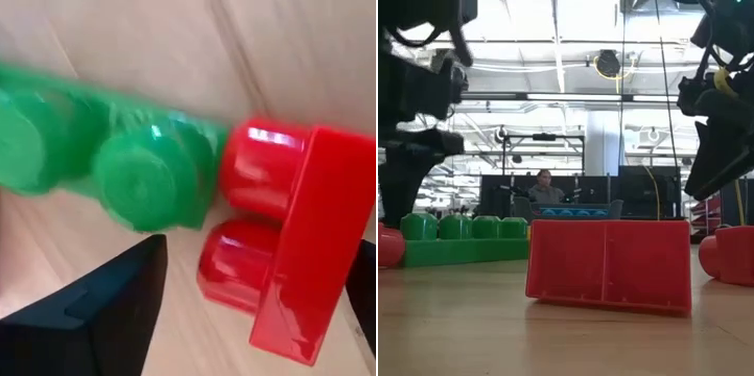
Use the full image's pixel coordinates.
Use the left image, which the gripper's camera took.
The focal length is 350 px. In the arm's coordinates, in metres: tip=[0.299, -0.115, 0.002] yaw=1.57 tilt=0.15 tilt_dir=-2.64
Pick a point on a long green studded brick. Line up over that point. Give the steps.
Long green studded brick: pixel (38, 135)
Where the gripper would land: (254, 256)
Error right in the picture ≈ -0.052 m
Error up in the picture ≈ 0.039 m
Picture right, in the arm's axes = (cos(yaw), sin(yaw)) = (cos(1.57), sin(1.57)) = (0.001, 1.000)
Picture up, in the arm's axes = (-sin(yaw), cos(yaw)) = (-1.000, 0.001)
Move = error right · picture right + error up · picture up = -0.052 · (0.001, 1.000) + 0.039 · (-1.000, 0.001) = (-0.039, -0.052) m
Target = tip + move = (0.299, -0.115) + (-0.039, -0.052) = (0.260, -0.167) m
Distance to move = √((-0.039)² + (-0.052)²) = 0.065 m
Lined up before moving (within 0.02 m)? 0.065 ≥ 0.02, so no
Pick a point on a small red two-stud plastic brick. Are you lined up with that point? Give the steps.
Small red two-stud plastic brick: pixel (307, 240)
Where the gripper would land: (254, 256)
Error right in the picture ≈ 0.011 m
Error up in the picture ≈ 0.015 m
Picture right, in the arm's axes = (cos(yaw), sin(yaw)) = (cos(1.57), sin(1.57)) = (0.001, 1.000)
Picture up, in the arm's axes = (-sin(yaw), cos(yaw)) = (-1.000, 0.001)
Move = error right · picture right + error up · picture up = 0.011 · (0.001, 1.000) + 0.015 · (-1.000, 0.001) = (-0.015, 0.011) m
Target = tip + move = (0.299, -0.115) + (-0.015, 0.011) = (0.284, -0.104) m
Distance to move = √((-0.015)² + 0.011²) = 0.019 m
Lined up (within 0.02 m)? 0.019 < 0.02, so yes
